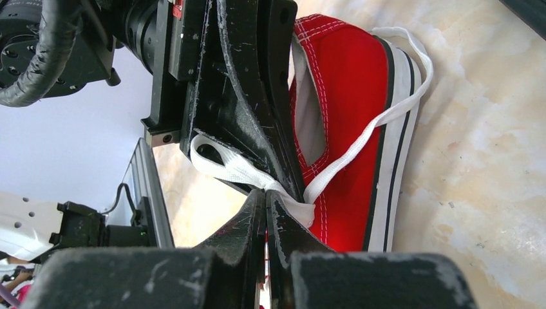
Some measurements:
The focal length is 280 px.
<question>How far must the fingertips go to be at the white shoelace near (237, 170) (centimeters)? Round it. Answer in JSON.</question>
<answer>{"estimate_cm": 2}</answer>
